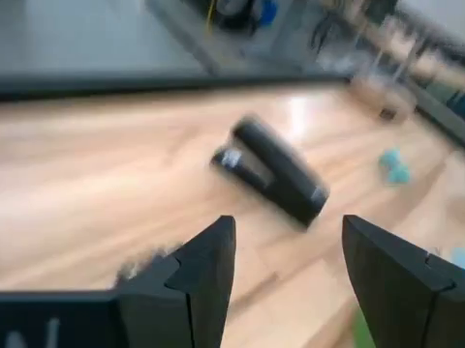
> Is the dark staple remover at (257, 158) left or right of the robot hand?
left
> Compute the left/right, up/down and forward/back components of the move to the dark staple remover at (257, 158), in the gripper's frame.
1.7 cm to the left / 3.0 cm down / 19.0 cm forward
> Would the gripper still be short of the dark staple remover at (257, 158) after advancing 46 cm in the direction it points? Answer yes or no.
no
